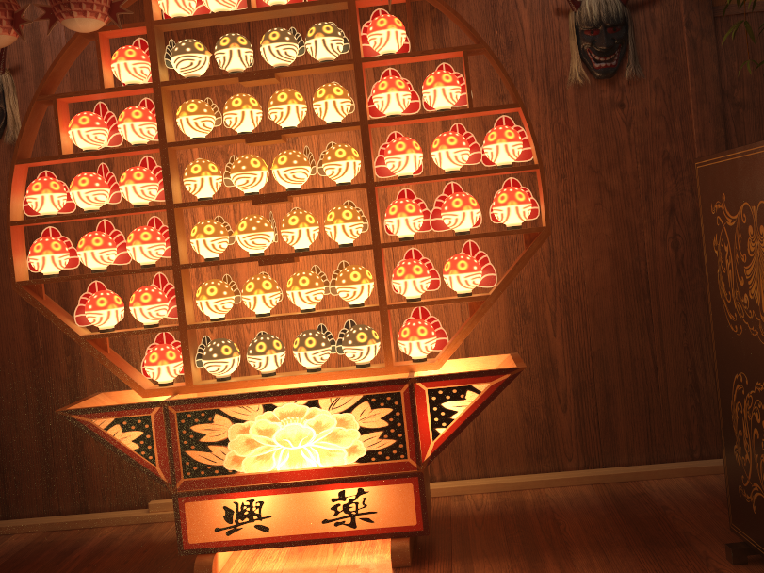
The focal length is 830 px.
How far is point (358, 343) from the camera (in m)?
2.952
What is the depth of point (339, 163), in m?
2.940
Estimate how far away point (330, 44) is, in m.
2.934
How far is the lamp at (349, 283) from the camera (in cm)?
301.8
